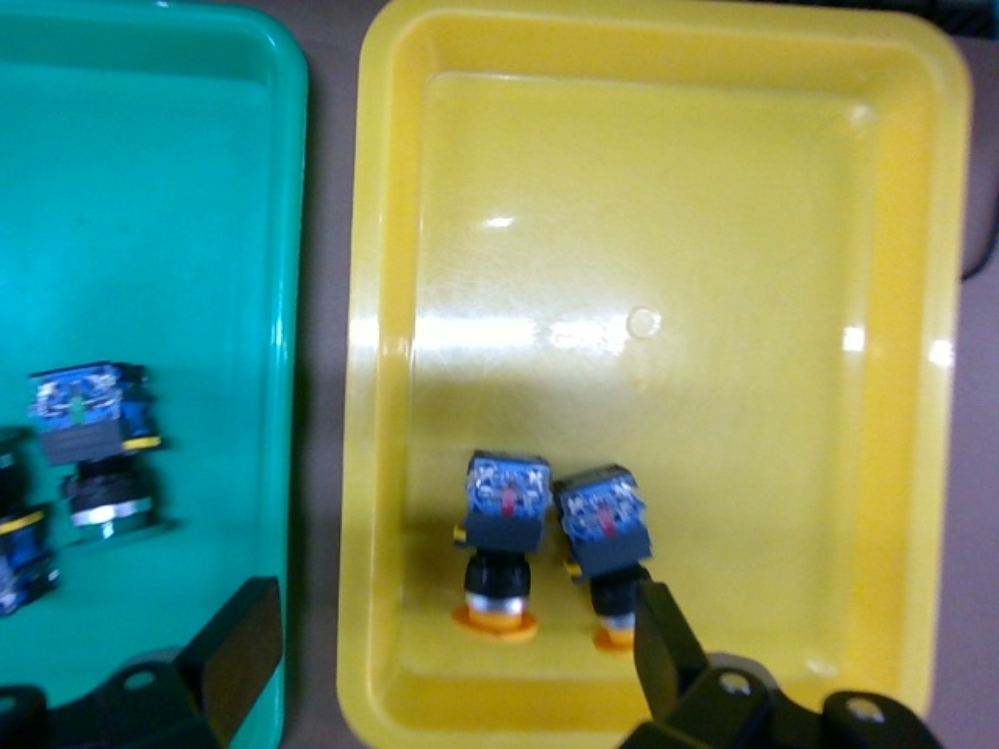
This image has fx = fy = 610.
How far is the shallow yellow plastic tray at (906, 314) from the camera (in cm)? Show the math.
Physical size ~ 26.5 cm
Edges: (348, 367), (951, 390)
Size in the image = sqrt((951 - 348)**2 + (390 - 367)**2) = 603 px
Depth = focal length * physical size / size in the image = 610 * 26.5 / 603 = 26.8 cm
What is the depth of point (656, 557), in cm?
29.1
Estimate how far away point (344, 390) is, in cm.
28.0
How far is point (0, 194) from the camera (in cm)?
27.1
